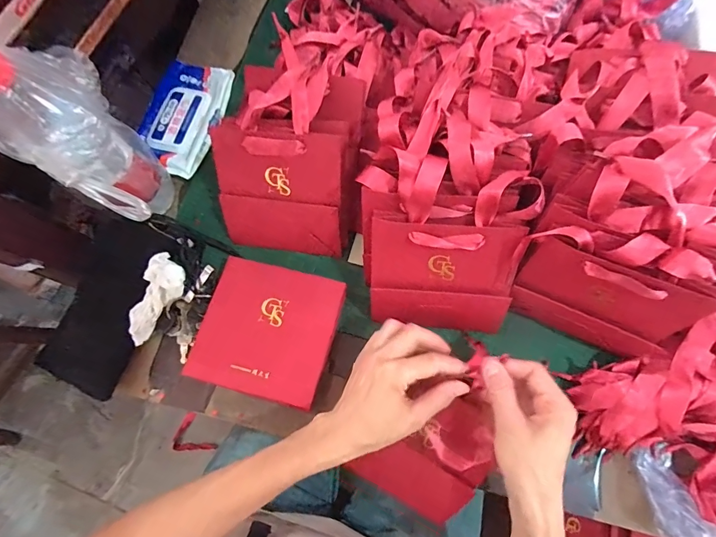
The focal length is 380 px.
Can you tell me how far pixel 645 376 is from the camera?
34.4 cm

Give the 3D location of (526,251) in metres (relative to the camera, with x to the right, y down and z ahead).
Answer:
(0.155, -0.014, 0.345)

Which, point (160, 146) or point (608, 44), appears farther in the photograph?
point (160, 146)

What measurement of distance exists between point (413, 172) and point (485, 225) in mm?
82

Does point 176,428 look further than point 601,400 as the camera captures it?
Yes

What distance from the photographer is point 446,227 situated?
346mm

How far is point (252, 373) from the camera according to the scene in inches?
15.62

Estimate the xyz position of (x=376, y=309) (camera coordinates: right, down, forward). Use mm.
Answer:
(21, 45, 409)

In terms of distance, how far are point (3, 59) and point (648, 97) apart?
0.53 meters

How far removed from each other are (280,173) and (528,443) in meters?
0.35

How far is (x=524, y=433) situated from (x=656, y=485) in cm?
16.8

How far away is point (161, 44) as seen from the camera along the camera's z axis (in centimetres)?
52.9

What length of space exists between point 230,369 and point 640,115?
1.522ft

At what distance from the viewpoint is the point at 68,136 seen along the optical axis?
0.35 metres

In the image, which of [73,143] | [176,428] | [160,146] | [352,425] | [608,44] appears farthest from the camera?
[176,428]

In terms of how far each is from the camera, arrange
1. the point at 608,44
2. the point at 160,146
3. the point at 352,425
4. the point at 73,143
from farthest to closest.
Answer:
the point at 160,146 > the point at 608,44 > the point at 73,143 > the point at 352,425

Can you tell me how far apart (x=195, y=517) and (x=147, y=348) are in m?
0.21

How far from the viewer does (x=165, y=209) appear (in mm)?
503

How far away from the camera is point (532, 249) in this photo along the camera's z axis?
340 mm

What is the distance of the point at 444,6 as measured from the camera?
0.46 metres

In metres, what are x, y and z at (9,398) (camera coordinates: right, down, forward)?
(-0.780, 0.294, 0.878)

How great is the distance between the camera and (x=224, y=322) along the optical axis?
1.360 ft
